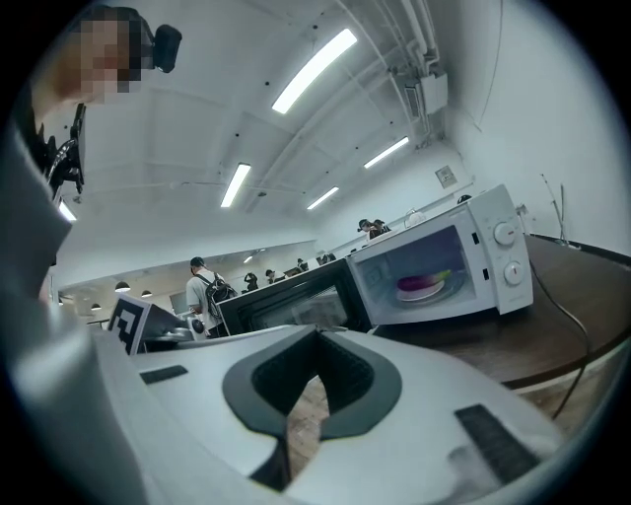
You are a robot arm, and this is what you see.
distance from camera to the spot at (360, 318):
0.40 m
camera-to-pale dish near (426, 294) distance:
0.35 m
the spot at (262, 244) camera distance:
4.38 m
